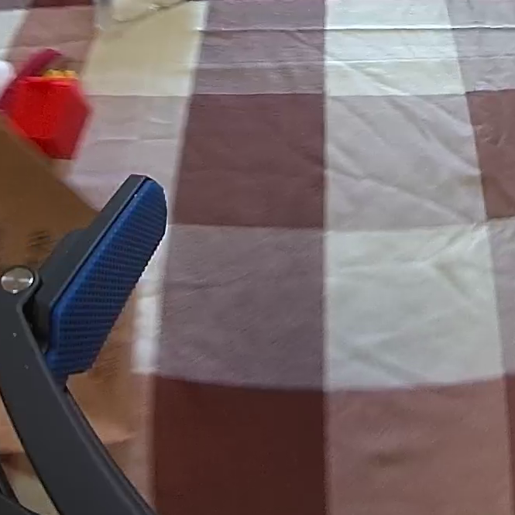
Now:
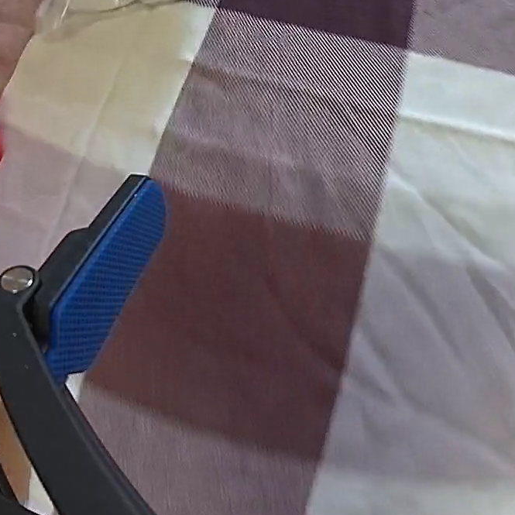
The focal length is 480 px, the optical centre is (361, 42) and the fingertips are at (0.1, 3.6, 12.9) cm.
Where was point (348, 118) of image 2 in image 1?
[298, 37]
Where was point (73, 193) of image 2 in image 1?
[147, 116]
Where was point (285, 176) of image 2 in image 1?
[269, 72]
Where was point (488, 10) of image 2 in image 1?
out of view
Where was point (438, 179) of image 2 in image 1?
[357, 56]
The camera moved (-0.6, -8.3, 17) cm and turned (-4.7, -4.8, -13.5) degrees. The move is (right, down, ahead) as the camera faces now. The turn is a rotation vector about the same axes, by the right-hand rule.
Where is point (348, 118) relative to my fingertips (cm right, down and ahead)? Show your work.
In image 1: (298, 37)
Lens distortion: small
Without the rotation = (298, 37) rotated by (4.7, 4.8, 13.5) degrees = (345, -12)
Parallax in y = -12 - 118 = -130 px
Pixels from centre = -12 - 42 = -54 px
Depth = (focal length · move down - pixels from centre · move ahead) / parallax = (480 · (-8.3) - (-54) · 17) / (-130) = (-3984 - (-918)) / (-130) = -3066 / (-130) = 23.6 cm
Right of the camera = (x - centre x) · depth / focal length = (348 - 361) · 23.6 / 480 = -0.6 cm
Down from the camera = (y - centre y) · depth / focal length = (118 - 42) · 23.6 / 480 = 3.7 cm
Offset = (right, down, depth) - fingertips = (-0.6, 3.7, 23.6) - (0.1, 3.6, 12.9) = (-0.7, 0.1, 10.7) cm
Between the fingers? no
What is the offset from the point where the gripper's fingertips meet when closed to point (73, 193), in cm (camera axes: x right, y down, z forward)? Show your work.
In image 1: (147, 116)
Lens distortion: too large to triangulate
Estimated depth ≈ 19.3 cm
Right of the camera ≈ -13.9 cm
Down from the camera ≈ 7.3 cm
Offset = (right, down, depth) - fingertips = (-13.9, 7.3, 19.3) - (0.1, 3.6, 12.9) = (-14.0, 3.7, 6.4) cm
Between the fingers? no
